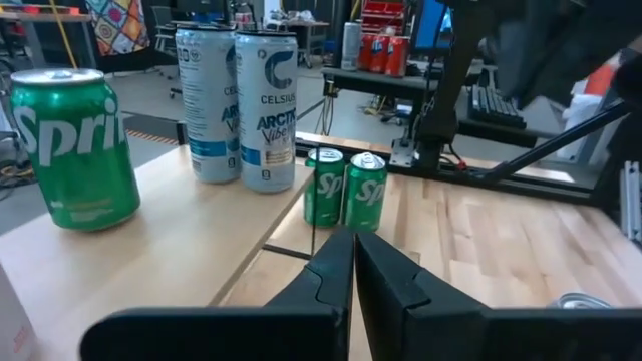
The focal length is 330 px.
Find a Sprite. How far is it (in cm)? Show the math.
Pixel: (74, 150)
Endpoints: (56, 68), (94, 230)
Apparent size = √((94 - 56)² + (230 - 68)²) = 166 px
Actual size ≈ 12.5 cm
Distance from the camera = focal length × actual size / apparent size = 330 × 12.5 / 166 = 24.8 cm
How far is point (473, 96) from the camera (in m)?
1.11
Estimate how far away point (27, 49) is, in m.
3.09
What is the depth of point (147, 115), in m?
3.48
